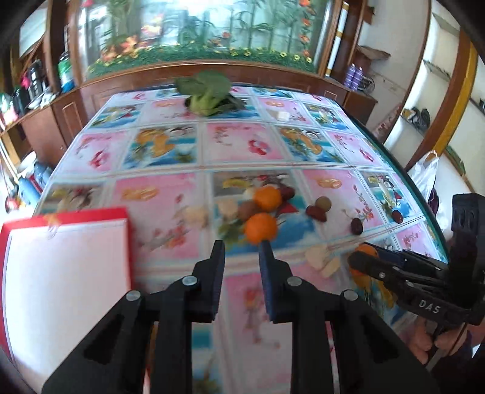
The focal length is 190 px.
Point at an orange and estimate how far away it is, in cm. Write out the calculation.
Position in the image: (261, 226)
Opposite edges: (244, 232), (276, 223)
Size in the image = √((276 - 244)² + (232 - 223)²) = 33 px
Real size ≈ 3.4 cm
Depth = focal length · real size / size in the image = 190 · 3.4 / 33 = 19.6 cm
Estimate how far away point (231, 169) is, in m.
0.27
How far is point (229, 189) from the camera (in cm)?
24.7
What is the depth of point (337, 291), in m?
0.17
